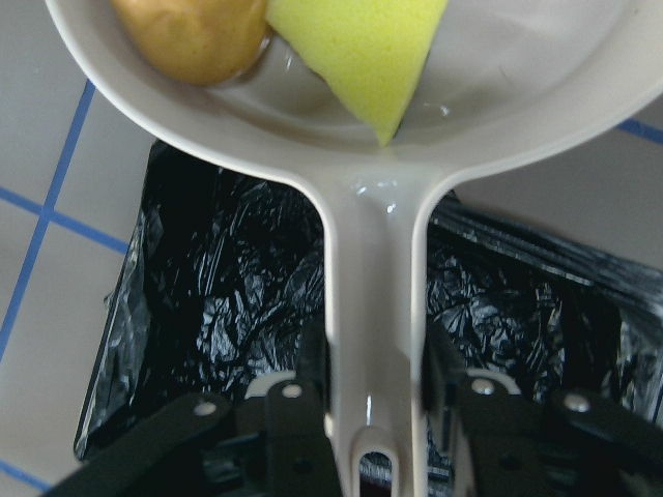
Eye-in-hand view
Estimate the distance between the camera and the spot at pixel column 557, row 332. That's 34.1 cm.
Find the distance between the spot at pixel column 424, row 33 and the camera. That's 18.4 cm.
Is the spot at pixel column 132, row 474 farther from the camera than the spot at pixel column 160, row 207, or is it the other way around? The spot at pixel column 160, row 207 is farther.
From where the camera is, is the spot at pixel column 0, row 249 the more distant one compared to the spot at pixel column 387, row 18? yes
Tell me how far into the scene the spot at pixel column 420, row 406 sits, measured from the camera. Close to 14.7 cm.
